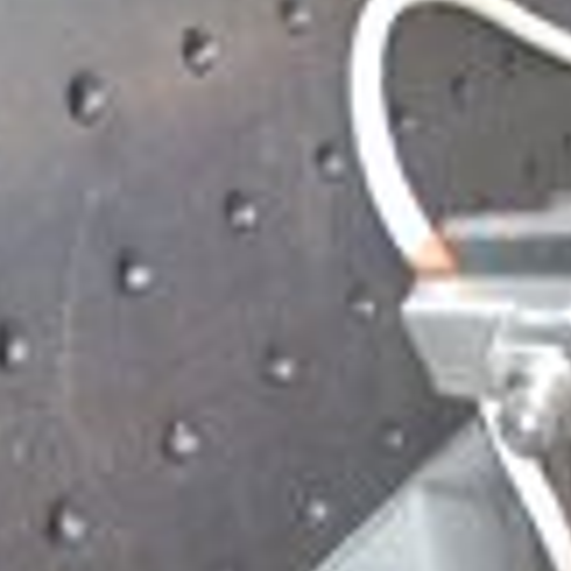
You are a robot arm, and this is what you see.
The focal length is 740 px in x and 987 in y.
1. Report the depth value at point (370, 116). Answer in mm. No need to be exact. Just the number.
152
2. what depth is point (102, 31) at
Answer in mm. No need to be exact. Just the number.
125
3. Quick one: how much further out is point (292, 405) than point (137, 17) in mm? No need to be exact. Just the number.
20
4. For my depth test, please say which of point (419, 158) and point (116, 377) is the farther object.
point (419, 158)
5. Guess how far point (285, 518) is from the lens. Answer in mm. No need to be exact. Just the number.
148
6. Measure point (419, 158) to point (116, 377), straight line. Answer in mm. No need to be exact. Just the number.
86
